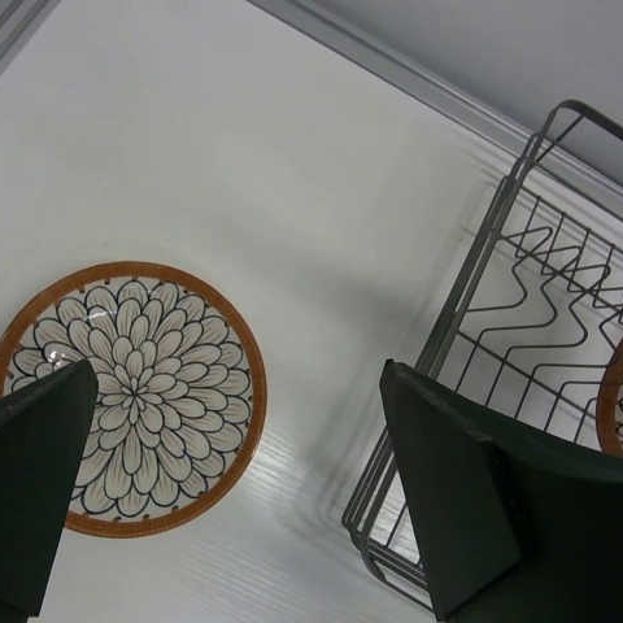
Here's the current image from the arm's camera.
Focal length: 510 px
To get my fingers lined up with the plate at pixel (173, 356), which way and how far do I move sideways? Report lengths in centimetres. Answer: I need to move sideways to line up with the plate at pixel (173, 356), and the move is 6.1 cm to the left.
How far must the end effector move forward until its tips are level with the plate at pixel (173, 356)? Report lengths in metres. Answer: The remaining forward travel before the fingers are even with the plate at pixel (173, 356) is 0.160 m.
